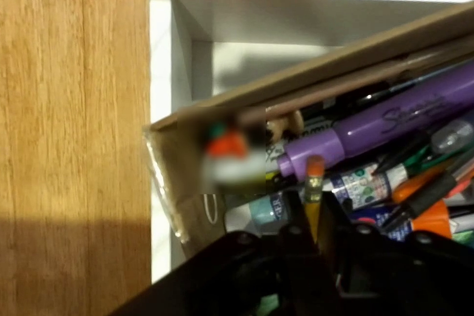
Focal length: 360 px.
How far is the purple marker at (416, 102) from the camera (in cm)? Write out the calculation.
Real size ≈ 1.7 cm
Edge pixels: (410, 88), (426, 125)
Size in the image = √((426 - 410)² + (125 - 88)²) = 40 px
Distance = focal length × real size / size in the image = 360 × 1.7 / 40 = 15.3 cm
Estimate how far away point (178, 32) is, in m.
0.244
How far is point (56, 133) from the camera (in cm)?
65.7
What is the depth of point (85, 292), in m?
0.701
